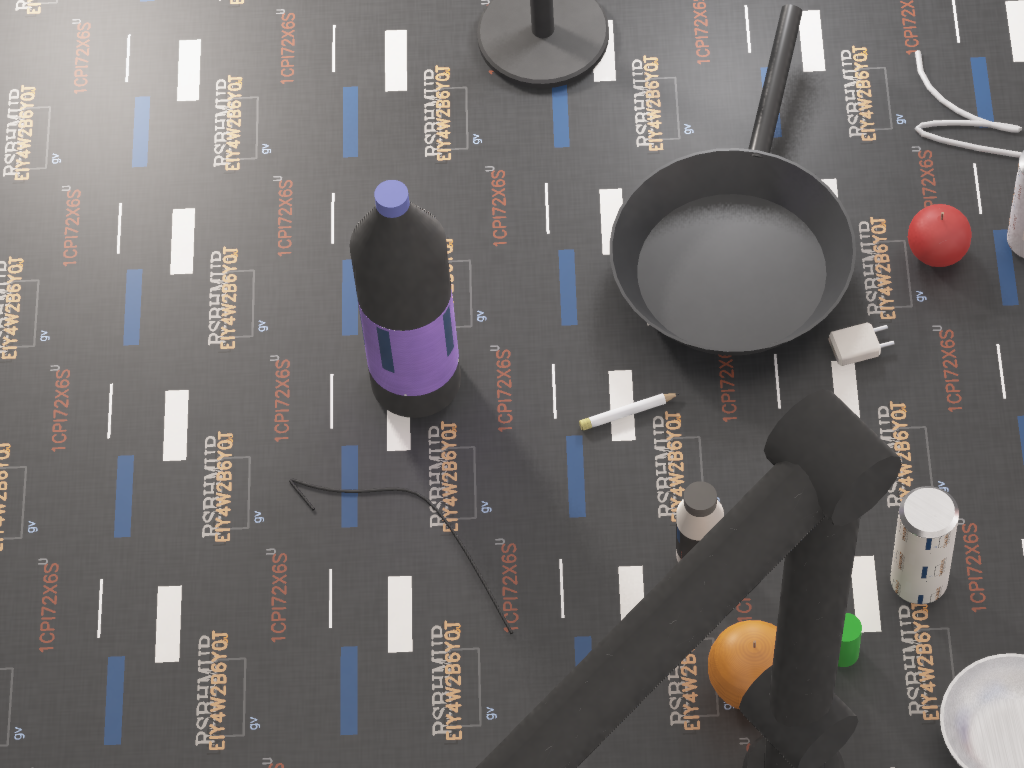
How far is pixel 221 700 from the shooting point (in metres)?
2.814

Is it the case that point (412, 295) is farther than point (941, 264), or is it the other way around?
point (941, 264)

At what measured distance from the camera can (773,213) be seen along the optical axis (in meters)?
3.067

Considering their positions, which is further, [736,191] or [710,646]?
[736,191]

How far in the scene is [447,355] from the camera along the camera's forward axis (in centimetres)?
290.4

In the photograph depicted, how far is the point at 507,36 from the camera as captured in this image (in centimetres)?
318.6

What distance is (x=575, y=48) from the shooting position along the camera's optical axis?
3174 mm

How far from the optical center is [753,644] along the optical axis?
273.0 centimetres

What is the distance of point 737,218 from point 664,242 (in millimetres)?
78

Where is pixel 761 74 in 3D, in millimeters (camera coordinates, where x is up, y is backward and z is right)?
(318, -3164, 256)

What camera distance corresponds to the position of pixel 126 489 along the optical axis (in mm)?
2936

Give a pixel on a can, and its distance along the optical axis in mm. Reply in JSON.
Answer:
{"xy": [924, 544], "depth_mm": 2734}

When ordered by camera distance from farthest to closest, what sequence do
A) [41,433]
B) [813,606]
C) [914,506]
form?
1. [41,433]
2. [914,506]
3. [813,606]

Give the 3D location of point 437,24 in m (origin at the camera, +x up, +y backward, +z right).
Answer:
(0.376, -3.217, -0.078)

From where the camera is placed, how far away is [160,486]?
115.61 inches

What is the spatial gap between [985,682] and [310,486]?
65.9 cm

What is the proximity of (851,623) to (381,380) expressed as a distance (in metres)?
0.507

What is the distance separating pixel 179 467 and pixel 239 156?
368 millimetres
